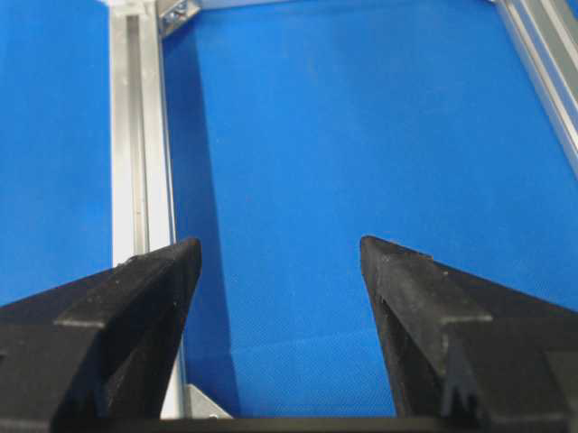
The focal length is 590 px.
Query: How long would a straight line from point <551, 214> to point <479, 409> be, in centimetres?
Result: 29 centimetres.
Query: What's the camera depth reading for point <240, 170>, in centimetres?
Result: 35 centimetres.
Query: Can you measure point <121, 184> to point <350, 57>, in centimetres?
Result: 18 centimetres.
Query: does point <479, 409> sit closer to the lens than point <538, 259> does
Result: Yes.
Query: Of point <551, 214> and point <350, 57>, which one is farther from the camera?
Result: Point <350, 57>.
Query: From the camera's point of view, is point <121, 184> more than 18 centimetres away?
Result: Yes.
